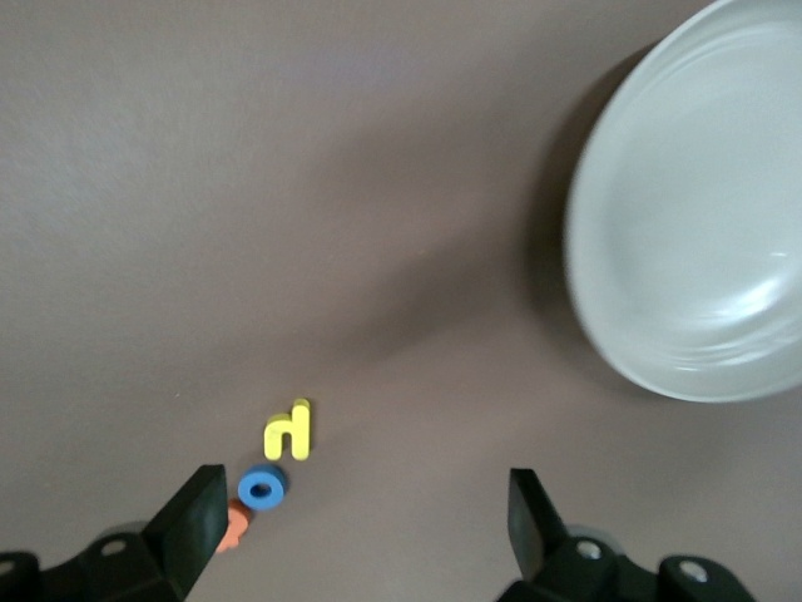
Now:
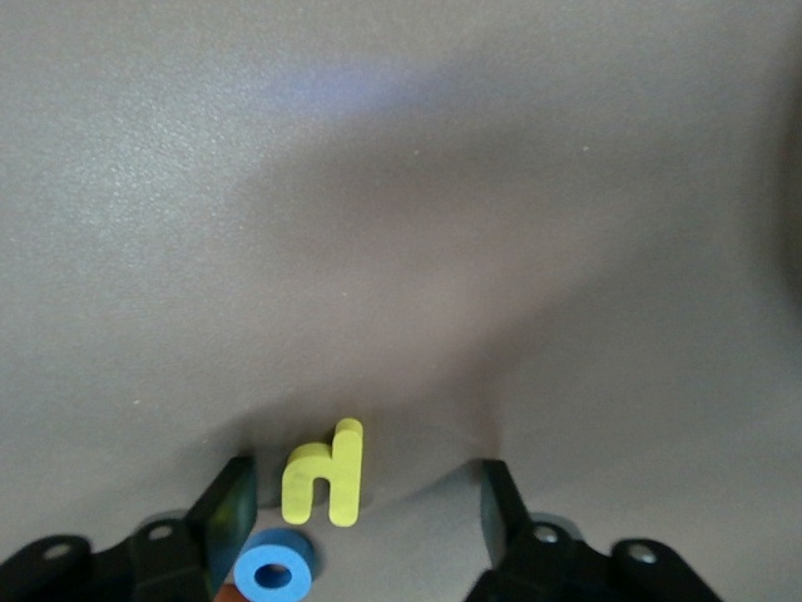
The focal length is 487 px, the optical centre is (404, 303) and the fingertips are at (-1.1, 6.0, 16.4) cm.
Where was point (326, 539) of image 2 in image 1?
[291, 468]
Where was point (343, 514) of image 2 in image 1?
[300, 453]
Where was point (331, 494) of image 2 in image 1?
[292, 442]
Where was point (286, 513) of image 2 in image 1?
[267, 453]
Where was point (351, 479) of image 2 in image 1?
[304, 434]
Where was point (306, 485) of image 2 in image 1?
[278, 437]
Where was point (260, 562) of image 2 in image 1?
[252, 483]
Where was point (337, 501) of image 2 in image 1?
[296, 446]
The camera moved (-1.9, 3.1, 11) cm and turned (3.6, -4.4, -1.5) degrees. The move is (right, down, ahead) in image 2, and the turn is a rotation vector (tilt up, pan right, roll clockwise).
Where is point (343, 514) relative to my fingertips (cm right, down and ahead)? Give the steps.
In image 1: (300, 453)
Lens distortion: small
With the camera's turn undone = (300, 453) rotated by (-3.6, 4.4, 1.5) degrees = (332, 483)
Parallax in y = 483 − 514 = -31 px
Pixels from centre = 483 − 303 = 180 px
Depth = (focal length × move down − pixels from centre × move ahead) ÷ parallax = (487 × 3.1 − 180 × 11) ÷ (-31) = (1509.7 − 1980) ÷ (-31) = -470.3 ÷ (-31) = 15.2 cm
Right of the camera = (x − centre x) × depth ÷ focal length = (343 − 404) × 15.2 ÷ 487 = -1.9 cm
Down from the camera = (y − centre y) × depth ÷ focal length = (514 − 303) × 15.2 ÷ 487 = 6.6 cm
From the fingertips = (right, down, depth) − fingertips = (-1.9, 6.6, 15.2) − (-1.1, 6.0, 16.4) = (-0.8, 0.6, -1.2) cm
Between the fingers? yes
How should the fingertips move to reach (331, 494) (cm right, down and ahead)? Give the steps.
In image 1: (292, 442)
Lens distortion: small
With the camera's turn undone = (292, 442) rotated by (-3.6, 4.4, 1.5) degrees = (325, 471)
Parallax in y = 471 − 494 = -23 px
Pixels from centre = 471 − 303 = 168 px
Depth = (focal length × move down − pixels from centre × move ahead) ÷ parallax = (487 × 3.1 − 168 × 11) ÷ (-23) = (1509.7 − 1848) ÷ (-23) = -338.3 ÷ (-23) = 14.7 cm
Right of the camera = (x − centre x) × depth ÷ focal length = (331 − 404) × 14.7 ÷ 487 = -2.2 cm
Down from the camera = (y − centre y) × depth ÷ focal length = (494 − 303) × 14.7 ÷ 487 = 5.8 cm
From the fingertips = (right, down, depth) − fingertips = (-2.2, 5.8, 14.7) − (-1.1, 6.0, 16.4) = (-1.1, -0.2, -1.7) cm
Between the fingers? yes
